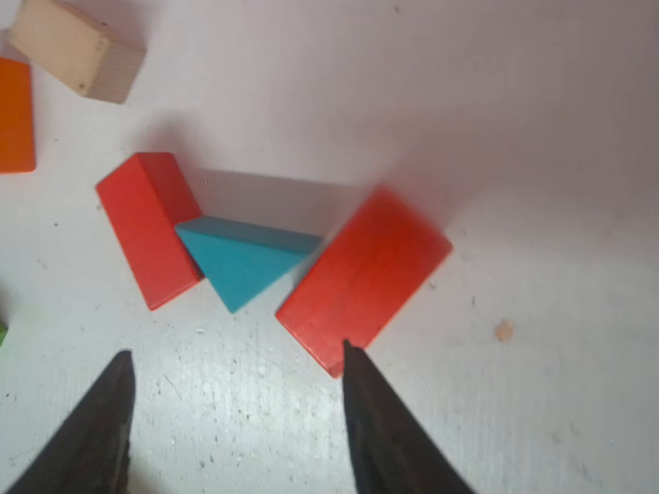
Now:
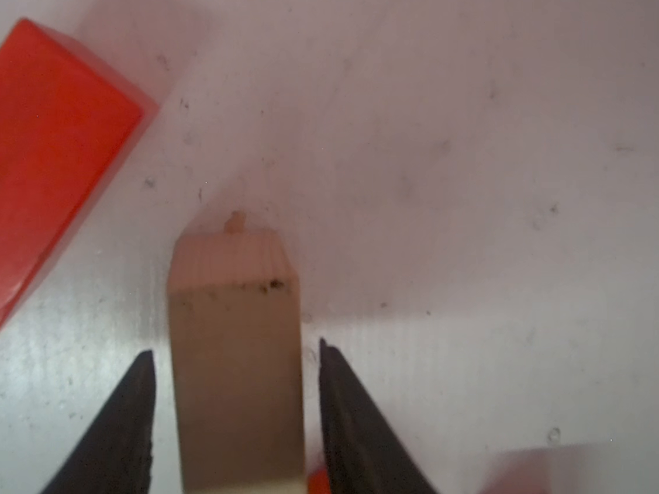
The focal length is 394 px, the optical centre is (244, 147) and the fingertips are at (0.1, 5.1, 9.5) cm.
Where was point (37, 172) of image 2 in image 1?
[380, 277]
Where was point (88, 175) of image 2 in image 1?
[412, 284]
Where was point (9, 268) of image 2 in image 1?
[359, 332]
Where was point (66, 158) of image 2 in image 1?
[399, 271]
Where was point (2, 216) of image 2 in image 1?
[358, 299]
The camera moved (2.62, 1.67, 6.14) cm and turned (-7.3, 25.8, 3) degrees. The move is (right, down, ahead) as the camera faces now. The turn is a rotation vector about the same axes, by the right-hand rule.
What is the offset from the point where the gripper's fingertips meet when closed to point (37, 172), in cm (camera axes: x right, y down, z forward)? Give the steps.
In image 1: (380, 277)
Lens distortion: small
With the camera's turn undone = (380, 277) rotated by (7.3, -25.8, -3) degrees = (201, 215)
Shift in x = 201 - 37 = 164 px
Pixels from centre = 201 - 244 = -43 px
Depth = (focal length * move right - pixels from centre * move ahead) / shift = (394 * 2.62 - (-43) * 6.14) / 164 = (1032.28 - (-264.02)) / 164 = 1296.3 / 164 = 7.9 cm
Right of the camera = (x - centre x) * depth / focal length = (37 - 244) * 7.9 / 394 = -4.2 cm
Down from the camera = (y - centre y) * depth / focal length = (172 - 147) * 7.9 / 394 = 0.5 cm
From the fingertips = (right, down, depth) - fingertips = (-4.2, 0.5, 7.9) - (0.1, 5.1, 9.5) = (-4.3, -4.6, -1.6) cm
Between the fingers? no
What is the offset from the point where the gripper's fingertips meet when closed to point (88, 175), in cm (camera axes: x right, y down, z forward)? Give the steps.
In image 1: (412, 284)
Lens distortion: small
With the camera's turn undone = (412, 284) rotated by (7.3, -25.8, -3) degrees = (228, 217)
Shift in x = 228 - 88 = 140 px
Pixels from centre = 228 - 244 = -16 px
Depth = (focal length * move right - pixels from centre * move ahead) / shift = (394 * 2.62 - (-16) * 6.14) / 140 = (1032.28 - (-98.24)) / 140 = 1130.52 / 140 = 8.1 cm
Right of the camera = (x - centre x) * depth / focal length = (88 - 244) * 8.1 / 394 = -3.2 cm
Down from the camera = (y - centre y) * depth / focal length = (175 - 147) * 8.1 / 394 = 0.6 cm
From the fingertips = (right, down, depth) - fingertips = (-3.2, 0.6, 8.1) - (0.1, 5.1, 9.5) = (-3.3, -4.5, -1.4) cm
Between the fingers? no
